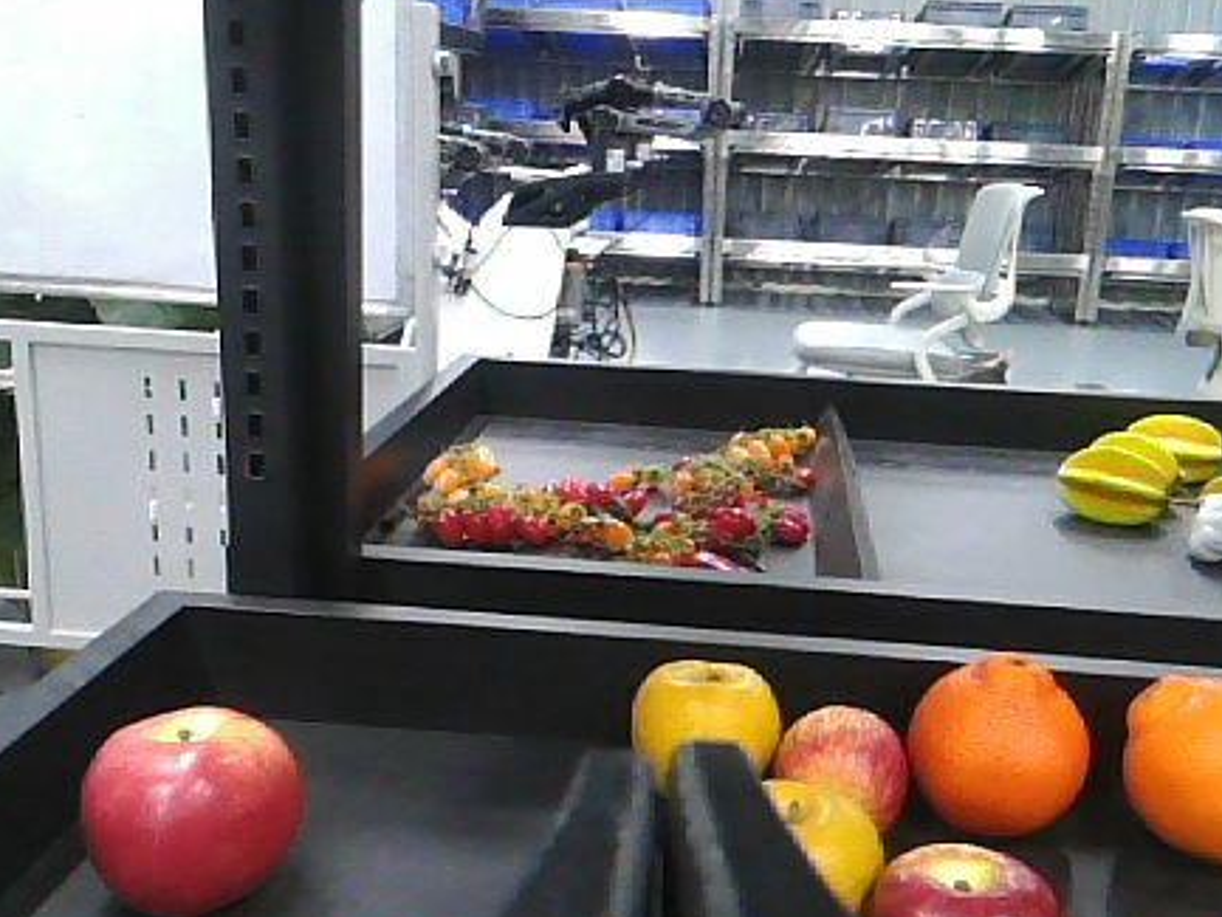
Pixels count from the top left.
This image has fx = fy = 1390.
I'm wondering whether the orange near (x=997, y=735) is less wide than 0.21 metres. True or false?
True

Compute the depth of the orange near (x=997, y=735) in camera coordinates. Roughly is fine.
Around 0.72 metres

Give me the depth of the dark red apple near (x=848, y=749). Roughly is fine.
Around 0.71 metres

